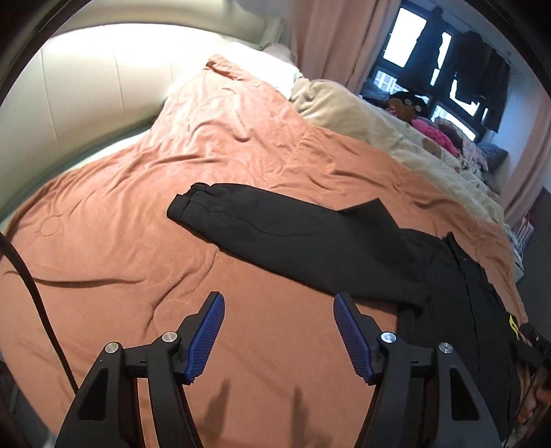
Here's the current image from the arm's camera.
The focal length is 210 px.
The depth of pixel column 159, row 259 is 0.240 metres.
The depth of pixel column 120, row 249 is 0.227 metres.
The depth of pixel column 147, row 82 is 0.398 metres.
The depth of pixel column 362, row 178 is 0.578 metres.
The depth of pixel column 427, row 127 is 1.154 metres.
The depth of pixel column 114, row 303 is 0.179 metres.
